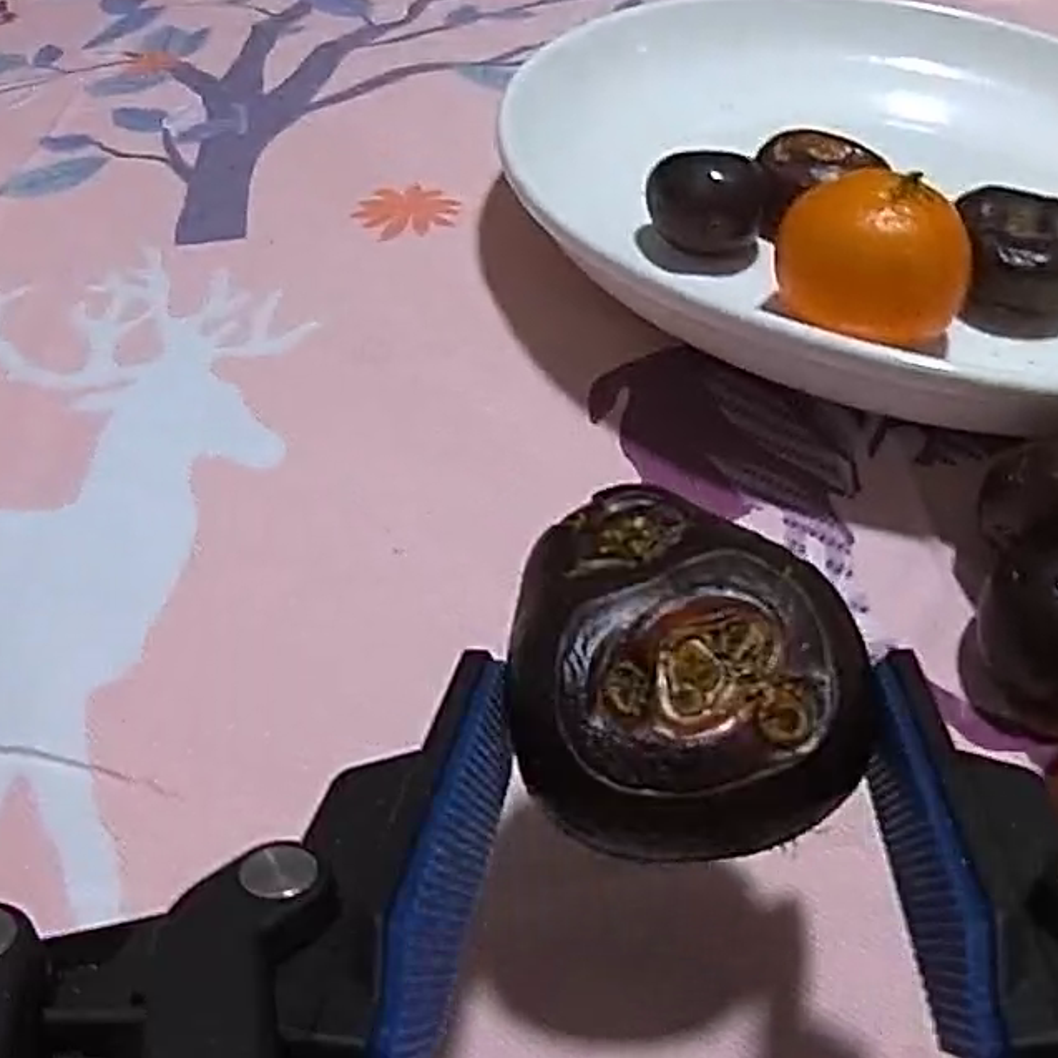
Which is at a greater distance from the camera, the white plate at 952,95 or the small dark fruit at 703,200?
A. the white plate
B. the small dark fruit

A

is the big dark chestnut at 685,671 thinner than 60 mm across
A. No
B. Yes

B

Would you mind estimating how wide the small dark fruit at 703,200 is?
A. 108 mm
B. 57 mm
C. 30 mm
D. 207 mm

C

